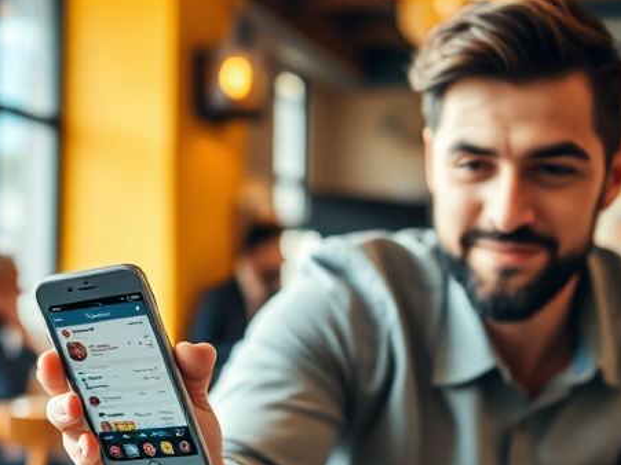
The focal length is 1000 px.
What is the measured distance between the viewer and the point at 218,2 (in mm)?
6518

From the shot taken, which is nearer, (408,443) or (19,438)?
(408,443)

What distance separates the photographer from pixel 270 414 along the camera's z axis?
4.24ft

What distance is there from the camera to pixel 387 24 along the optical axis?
8799 millimetres

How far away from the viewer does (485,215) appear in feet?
4.77

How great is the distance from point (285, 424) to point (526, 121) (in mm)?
549

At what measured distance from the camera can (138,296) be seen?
933 millimetres

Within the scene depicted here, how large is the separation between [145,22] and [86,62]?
0.45 m

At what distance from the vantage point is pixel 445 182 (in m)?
1.50

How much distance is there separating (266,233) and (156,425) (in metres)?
4.98

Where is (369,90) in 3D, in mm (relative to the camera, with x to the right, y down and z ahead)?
(562, -1305, 9428)

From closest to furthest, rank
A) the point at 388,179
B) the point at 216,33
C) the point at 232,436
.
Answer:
the point at 232,436, the point at 216,33, the point at 388,179

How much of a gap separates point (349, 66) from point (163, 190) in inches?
135

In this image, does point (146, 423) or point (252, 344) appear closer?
point (146, 423)

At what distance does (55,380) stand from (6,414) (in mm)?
2573

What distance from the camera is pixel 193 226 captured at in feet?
20.2

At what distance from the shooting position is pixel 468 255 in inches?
58.4

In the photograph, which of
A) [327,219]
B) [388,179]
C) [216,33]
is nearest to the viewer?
[327,219]

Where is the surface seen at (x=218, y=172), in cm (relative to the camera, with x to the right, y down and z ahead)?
(-57, -37, 647)

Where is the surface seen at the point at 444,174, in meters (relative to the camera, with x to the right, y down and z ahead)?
(0.20, -0.09, 1.50)

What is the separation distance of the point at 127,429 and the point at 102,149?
208 inches

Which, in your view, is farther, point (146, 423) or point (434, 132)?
point (434, 132)

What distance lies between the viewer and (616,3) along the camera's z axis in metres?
8.29
